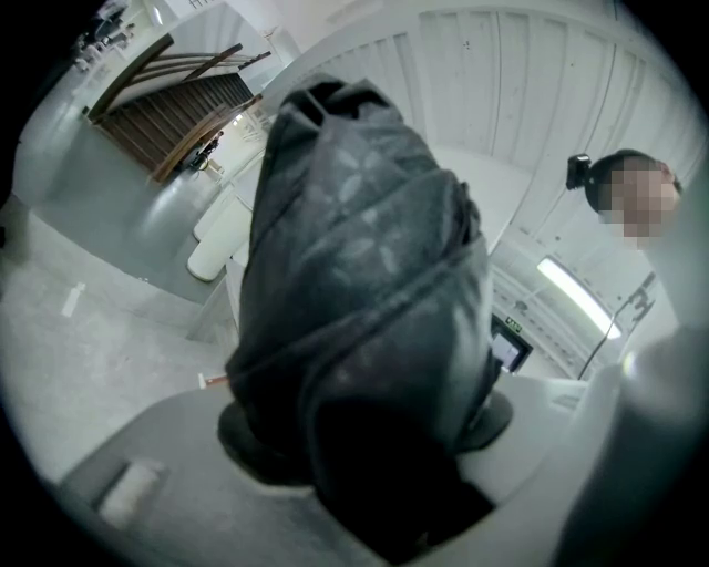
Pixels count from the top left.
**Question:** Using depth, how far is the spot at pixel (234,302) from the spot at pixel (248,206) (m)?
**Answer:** approx. 0.819 metres

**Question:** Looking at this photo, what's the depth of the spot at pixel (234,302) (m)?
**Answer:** approx. 0.682 metres

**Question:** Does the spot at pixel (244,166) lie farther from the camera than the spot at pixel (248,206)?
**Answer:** yes

